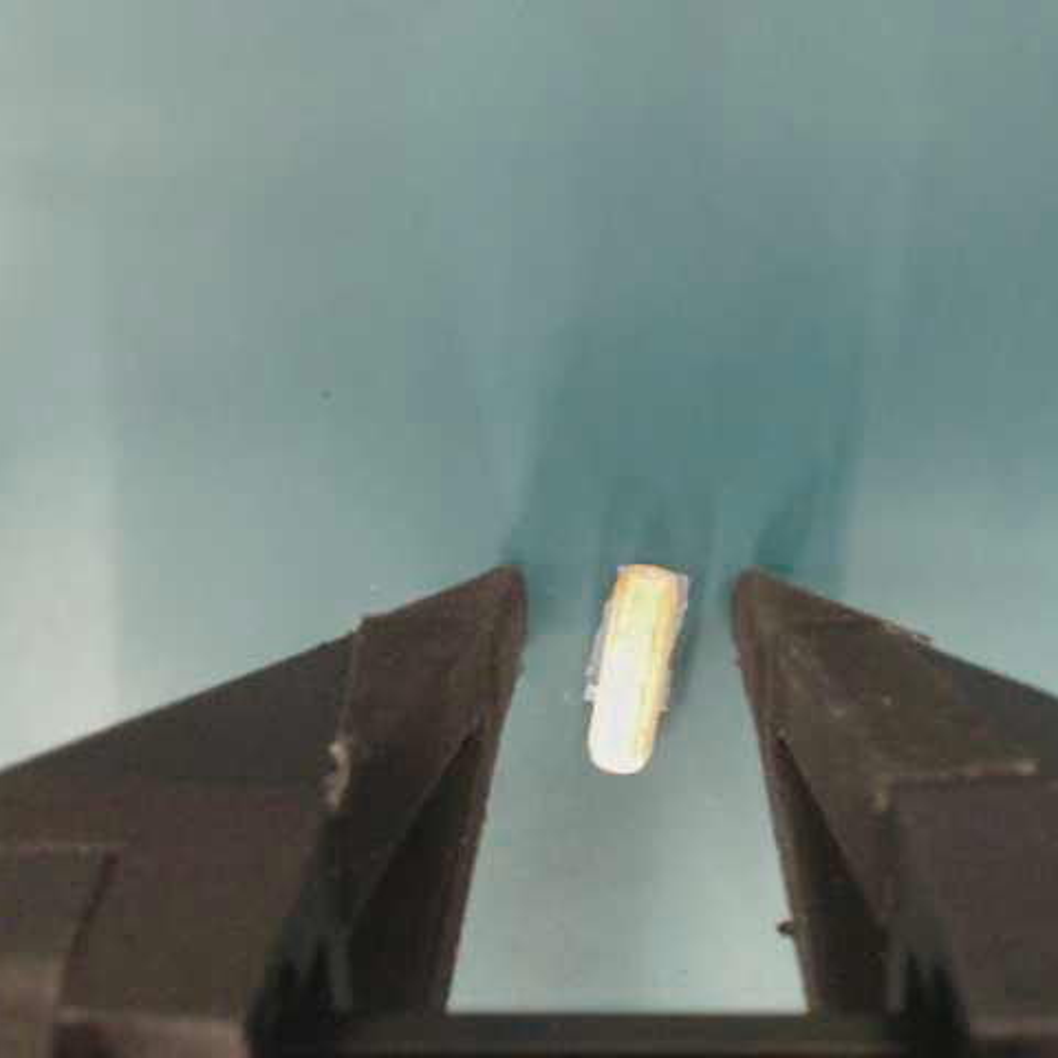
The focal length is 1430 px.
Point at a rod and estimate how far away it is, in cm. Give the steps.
Pixel: (633, 666)
Edge pixels: (605, 773), (657, 565)
Size in pixels = sqrt((657 - 605)**2 + (773 - 565)**2) = 214 px
True size ~ 2.5 cm
Distance = focal length * true size / size in pixels = 1430 * 2.5 / 214 = 16.7 cm
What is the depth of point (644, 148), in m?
0.158
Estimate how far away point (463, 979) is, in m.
0.183
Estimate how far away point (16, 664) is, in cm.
17.3
